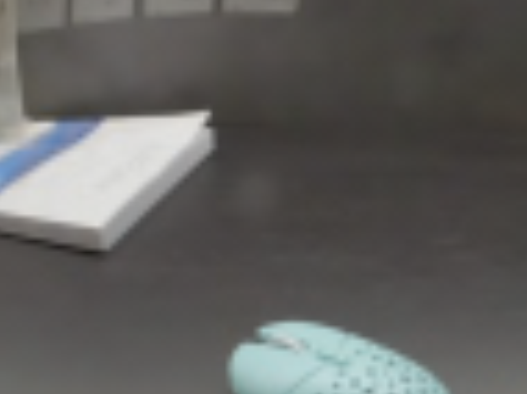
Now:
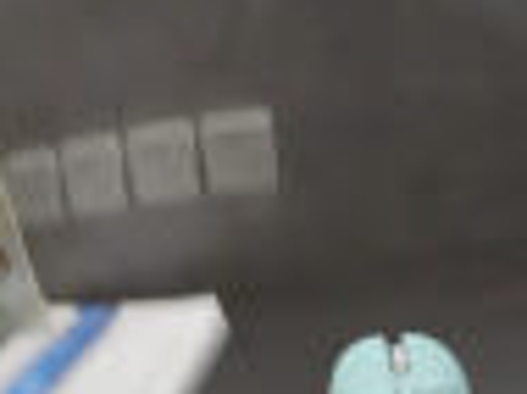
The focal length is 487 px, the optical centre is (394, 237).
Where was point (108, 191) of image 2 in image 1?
[116, 0]
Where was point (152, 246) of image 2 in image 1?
[148, 63]
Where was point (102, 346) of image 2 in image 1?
[72, 150]
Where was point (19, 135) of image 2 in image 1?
out of view
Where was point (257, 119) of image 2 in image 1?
out of view
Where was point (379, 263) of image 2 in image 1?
[383, 118]
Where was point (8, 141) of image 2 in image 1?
out of view
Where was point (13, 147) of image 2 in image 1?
out of view
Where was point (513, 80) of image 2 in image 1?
out of view
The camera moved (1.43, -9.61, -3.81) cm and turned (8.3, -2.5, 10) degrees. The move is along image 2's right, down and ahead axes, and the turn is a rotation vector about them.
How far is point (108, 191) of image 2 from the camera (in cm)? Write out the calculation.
Match in image 1: (116, 0)
Lens distortion: too large to triangulate
Depth ≈ 54.7 cm
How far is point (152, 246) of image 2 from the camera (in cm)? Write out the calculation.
Match in image 1: (148, 63)
Lens distortion: too large to triangulate
Depth ≈ 58.7 cm
